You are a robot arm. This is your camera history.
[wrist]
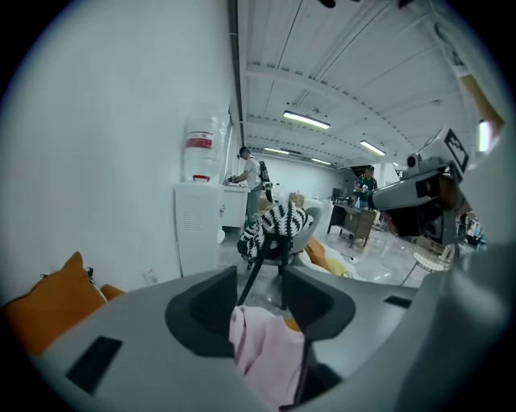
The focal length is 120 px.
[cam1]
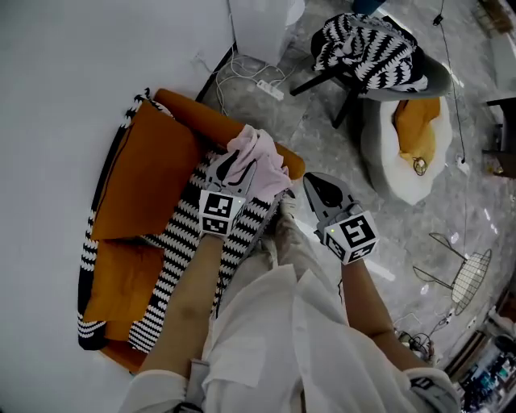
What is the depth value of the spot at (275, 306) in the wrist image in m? Close to 0.8 metres.
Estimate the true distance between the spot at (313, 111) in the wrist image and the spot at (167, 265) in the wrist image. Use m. Roughly 3.3 metres.
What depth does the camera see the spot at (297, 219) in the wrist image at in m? It's about 0.6 metres away.
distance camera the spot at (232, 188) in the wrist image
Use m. About 1.8 metres from the camera.
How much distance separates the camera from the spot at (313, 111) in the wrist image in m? 2.0 metres from the camera.
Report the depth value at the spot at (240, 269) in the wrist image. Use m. It's roughly 1.3 metres from the lens.
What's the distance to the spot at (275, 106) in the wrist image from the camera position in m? Maybe 2.5 metres.
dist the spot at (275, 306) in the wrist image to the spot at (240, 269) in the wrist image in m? Roughly 0.6 metres.
